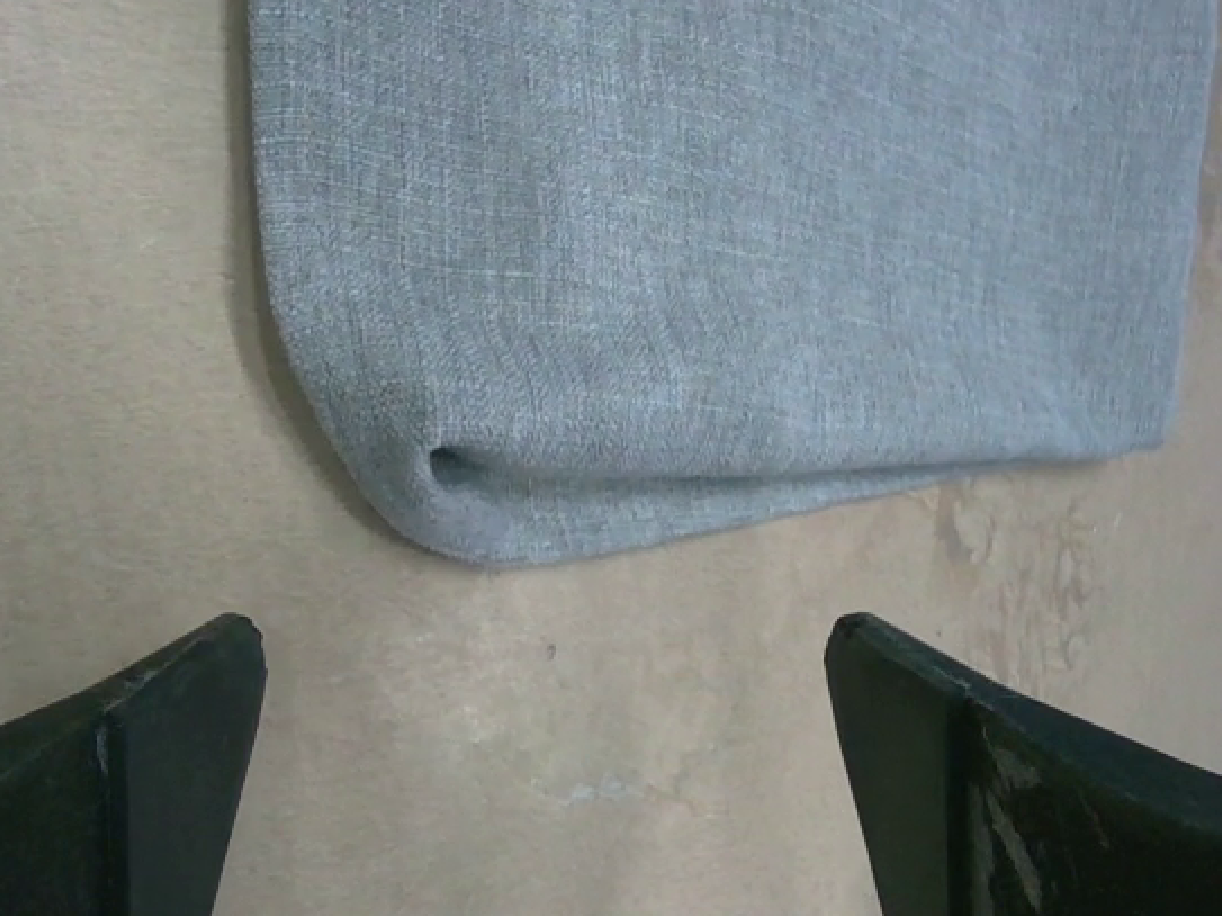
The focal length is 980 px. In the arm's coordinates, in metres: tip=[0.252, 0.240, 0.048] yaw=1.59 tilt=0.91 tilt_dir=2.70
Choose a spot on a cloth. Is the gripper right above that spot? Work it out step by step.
Cloth: pixel (730, 235)
Going straight down, the gripper lands at: (434, 591)
Offset right in the picture ≈ 0.068 m
Offset up in the picture ≈ 0.072 m
Picture right, in the arm's axes = (cos(yaw), sin(yaw)) = (cos(1.59), sin(1.59)) = (-0.019, 1.000)
Picture up, in the arm's axes = (-sin(yaw), cos(yaw)) = (-1.000, -0.019)
Move = offset right × picture right + offset up × picture up = 0.068 × (-0.019, 1.000) + 0.072 × (-1.000, -0.019) = (-0.073, 0.067) m
Goal = tip + move = (0.252, 0.240) + (-0.073, 0.067) = (0.179, 0.307) m
Distance to move = √((-0.073)² + 0.067²) = 0.099 m
Lined up (within 0.02 m)? 0.099 ≥ 0.02, so no
